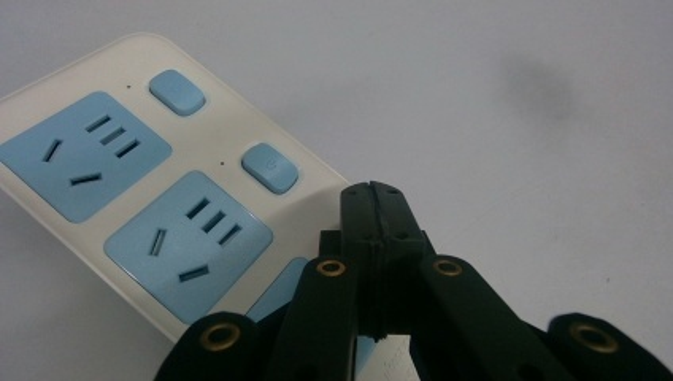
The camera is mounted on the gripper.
Is the right half of the image free of the power strip? Return JSON. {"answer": "yes"}
Would it be wrong to say the power strip is in the right half of the picture? Return JSON. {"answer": "yes"}
